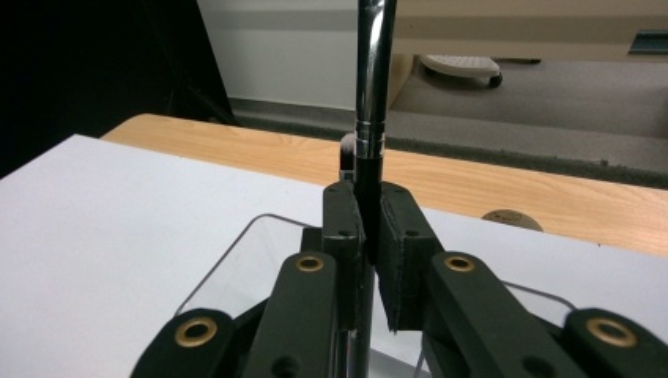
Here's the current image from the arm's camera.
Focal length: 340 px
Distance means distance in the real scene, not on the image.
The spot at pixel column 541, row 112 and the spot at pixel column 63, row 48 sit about 1780 millimeters from each other.
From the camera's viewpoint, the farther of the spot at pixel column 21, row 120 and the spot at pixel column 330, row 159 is the spot at pixel column 21, row 120.
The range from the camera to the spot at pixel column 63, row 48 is 1082 millimeters.
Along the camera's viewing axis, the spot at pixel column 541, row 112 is 1440 millimeters out.
